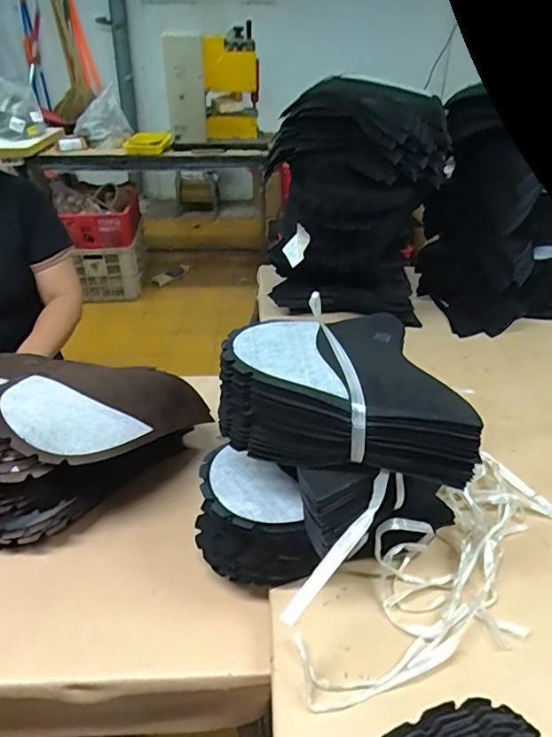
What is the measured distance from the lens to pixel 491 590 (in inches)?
20.54

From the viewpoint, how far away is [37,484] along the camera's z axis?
561 millimetres

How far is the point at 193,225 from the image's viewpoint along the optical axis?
9.128ft

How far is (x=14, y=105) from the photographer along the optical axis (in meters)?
1.57

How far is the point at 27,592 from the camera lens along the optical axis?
56.8 centimetres

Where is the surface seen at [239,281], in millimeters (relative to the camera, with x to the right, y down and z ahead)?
(-176, -415, 2428)

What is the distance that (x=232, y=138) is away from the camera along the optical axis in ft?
6.34

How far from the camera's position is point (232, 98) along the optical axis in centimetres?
205.3

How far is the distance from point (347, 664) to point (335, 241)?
2.041 feet

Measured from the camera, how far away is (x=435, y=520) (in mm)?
557

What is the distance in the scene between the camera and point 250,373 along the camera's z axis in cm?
47.0

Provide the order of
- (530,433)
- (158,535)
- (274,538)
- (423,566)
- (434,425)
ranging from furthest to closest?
(530,433) → (158,535) → (423,566) → (274,538) → (434,425)

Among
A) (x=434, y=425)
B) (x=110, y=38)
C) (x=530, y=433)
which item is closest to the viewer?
(x=434, y=425)

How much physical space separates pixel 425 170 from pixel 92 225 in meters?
1.52

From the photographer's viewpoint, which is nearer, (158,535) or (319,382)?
(319,382)

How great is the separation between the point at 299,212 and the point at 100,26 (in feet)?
6.57

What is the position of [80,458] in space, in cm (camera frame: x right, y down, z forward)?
(-21.9, 10.1, 56.6)

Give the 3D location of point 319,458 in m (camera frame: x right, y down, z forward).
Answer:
(0.040, 0.084, 0.473)

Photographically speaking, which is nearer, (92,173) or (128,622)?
(128,622)

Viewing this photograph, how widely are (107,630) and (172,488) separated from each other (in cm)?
19.8

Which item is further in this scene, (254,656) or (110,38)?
(110,38)

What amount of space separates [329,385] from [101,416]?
0.970 ft

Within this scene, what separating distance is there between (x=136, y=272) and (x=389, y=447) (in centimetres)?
188.0
